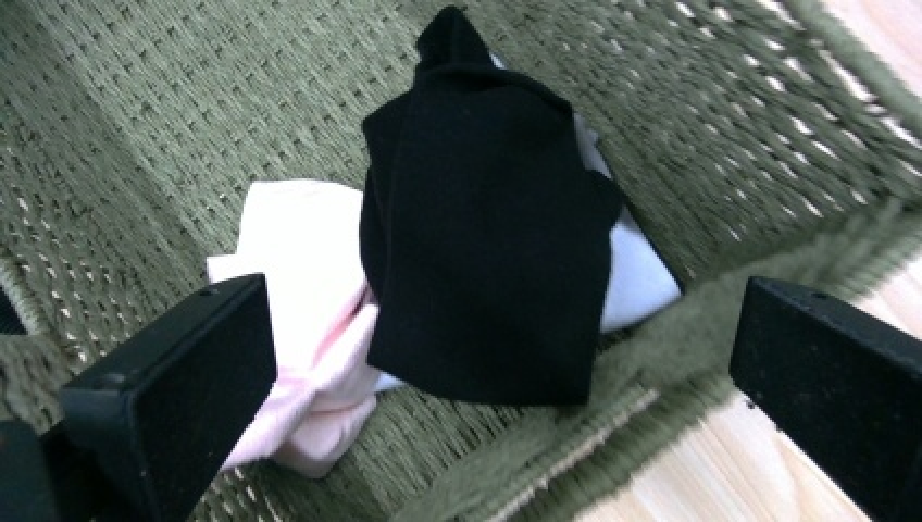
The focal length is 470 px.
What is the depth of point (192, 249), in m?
0.25
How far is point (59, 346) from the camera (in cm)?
18.0
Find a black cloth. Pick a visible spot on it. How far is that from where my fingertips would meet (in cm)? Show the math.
Where the fingertips would meet: pixel (497, 297), depth ≈ 11.2 cm
Black cloth: pixel (490, 214), depth ≈ 17.5 cm
Ahead = object depth - fingertip depth = 17.5 - 11.2 = 6.3 cm
Right of the fingertips ≈ 0.3 cm
Down from the fingertips ≈ -2.6 cm
Distance = √(ahead² + right² + down²) = √(6.3² + 0.3² + (-2.6)²) = 6.8 cm
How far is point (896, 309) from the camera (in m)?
0.23
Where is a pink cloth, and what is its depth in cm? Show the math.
Position in the image: (298, 222)
Edges: (283, 181), (308, 475)
Apparent size = √((308 - 283)² + (475 - 181)²) = 295 px
Actual size ≈ 14.0 cm
Distance = focal length · actual size / apparent size = 470 · 14.0 / 295 = 22.3 cm
